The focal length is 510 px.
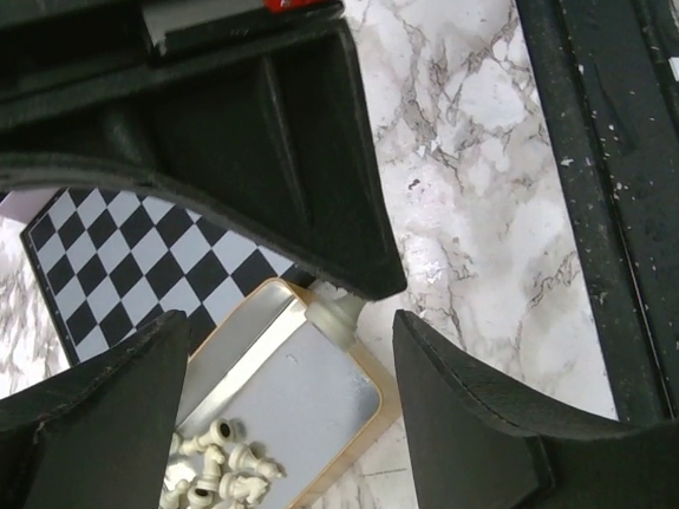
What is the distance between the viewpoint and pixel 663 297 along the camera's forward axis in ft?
0.954

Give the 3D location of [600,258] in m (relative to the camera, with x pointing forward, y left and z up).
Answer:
(0.309, -0.154, -0.002)

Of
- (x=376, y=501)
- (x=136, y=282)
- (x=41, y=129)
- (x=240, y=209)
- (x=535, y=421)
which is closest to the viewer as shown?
(x=535, y=421)

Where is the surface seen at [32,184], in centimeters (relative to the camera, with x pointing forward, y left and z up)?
(12.0, 7.5, 1.7)

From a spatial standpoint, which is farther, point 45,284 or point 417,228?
point 45,284

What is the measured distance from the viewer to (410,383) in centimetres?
12.5

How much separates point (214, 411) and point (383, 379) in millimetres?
148

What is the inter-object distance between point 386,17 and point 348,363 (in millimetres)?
281

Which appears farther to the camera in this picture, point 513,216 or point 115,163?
point 513,216

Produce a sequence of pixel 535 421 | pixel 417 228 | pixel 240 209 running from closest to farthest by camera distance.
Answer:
pixel 535 421 → pixel 240 209 → pixel 417 228

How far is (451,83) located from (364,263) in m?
0.273

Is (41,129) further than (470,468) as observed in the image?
Yes

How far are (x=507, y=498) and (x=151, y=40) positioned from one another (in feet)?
0.373

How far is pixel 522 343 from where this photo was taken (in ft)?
1.028

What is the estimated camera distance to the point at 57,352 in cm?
47.6

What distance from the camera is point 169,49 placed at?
4.52 inches

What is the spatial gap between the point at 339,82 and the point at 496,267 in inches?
8.82

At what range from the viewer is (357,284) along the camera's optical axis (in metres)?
0.153

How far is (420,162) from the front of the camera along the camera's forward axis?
1.227 ft

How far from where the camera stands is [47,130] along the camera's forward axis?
0.372ft

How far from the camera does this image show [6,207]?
504 millimetres

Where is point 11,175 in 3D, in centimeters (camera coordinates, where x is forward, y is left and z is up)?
(11.1, 7.4, 1.8)

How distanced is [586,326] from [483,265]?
70 millimetres
